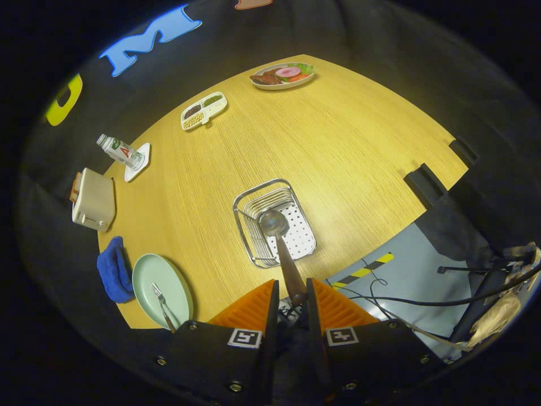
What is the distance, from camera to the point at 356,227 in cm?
25.9

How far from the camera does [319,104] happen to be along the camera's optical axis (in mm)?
372

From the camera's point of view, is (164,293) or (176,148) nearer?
(164,293)

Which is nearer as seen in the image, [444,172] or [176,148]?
[444,172]

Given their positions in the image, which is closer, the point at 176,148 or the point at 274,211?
the point at 274,211

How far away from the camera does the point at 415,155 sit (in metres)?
0.26

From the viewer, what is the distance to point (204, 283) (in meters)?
0.30

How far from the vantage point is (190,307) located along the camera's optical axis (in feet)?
0.87

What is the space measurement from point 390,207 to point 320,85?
17.10 inches

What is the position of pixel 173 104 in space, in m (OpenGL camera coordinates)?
(-0.423, 0.466, -0.565)

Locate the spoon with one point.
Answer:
[278,237]

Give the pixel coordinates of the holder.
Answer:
[249, 211]

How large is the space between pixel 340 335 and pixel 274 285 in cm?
8.0

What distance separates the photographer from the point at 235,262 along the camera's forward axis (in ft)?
0.98

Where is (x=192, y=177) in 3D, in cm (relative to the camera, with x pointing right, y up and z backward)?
(-18.5, 6.7, -39.7)

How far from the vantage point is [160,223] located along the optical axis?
1.248ft

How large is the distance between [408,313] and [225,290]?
1.23m

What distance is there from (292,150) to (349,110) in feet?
0.61

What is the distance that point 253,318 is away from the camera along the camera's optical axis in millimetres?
86
